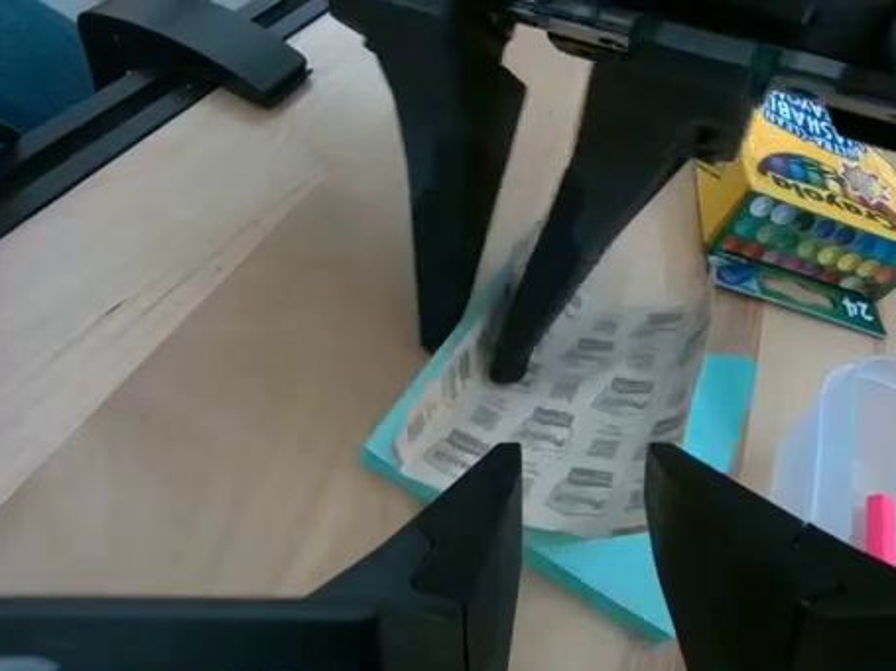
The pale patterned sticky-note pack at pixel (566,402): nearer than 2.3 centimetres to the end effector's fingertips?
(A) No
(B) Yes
A
